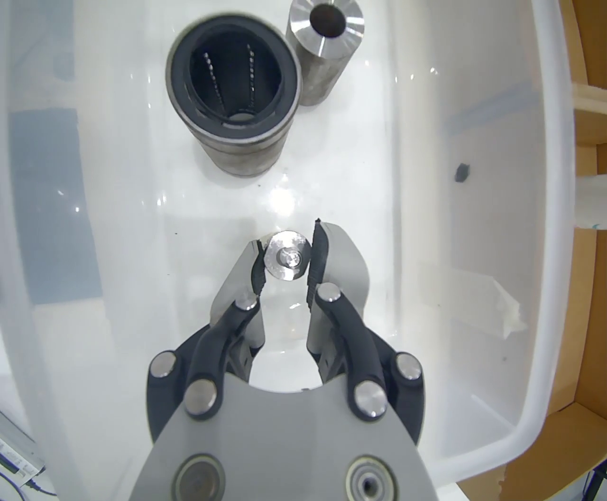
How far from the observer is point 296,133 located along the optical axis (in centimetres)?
15.8

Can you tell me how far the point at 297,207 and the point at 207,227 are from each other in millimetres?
63

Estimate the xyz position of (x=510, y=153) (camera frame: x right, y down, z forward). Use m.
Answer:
(0.096, -0.039, 0.093)

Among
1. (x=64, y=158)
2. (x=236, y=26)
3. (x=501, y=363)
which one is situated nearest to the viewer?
(x=236, y=26)

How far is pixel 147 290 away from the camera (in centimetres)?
15.4

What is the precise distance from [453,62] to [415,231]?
0.103 metres

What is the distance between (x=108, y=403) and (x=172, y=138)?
0.643ft

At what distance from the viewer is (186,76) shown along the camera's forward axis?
0.082 metres

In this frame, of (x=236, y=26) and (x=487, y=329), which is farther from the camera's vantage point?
(x=487, y=329)

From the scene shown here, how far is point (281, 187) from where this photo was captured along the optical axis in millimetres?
160

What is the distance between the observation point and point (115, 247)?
0.147 m

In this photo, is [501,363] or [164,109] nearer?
[501,363]

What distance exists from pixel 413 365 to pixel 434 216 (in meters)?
0.107

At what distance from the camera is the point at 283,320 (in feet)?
0.561

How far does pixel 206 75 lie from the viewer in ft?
0.316

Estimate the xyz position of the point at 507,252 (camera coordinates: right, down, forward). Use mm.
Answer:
(98, 5, 98)

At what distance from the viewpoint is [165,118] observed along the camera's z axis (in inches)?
5.67
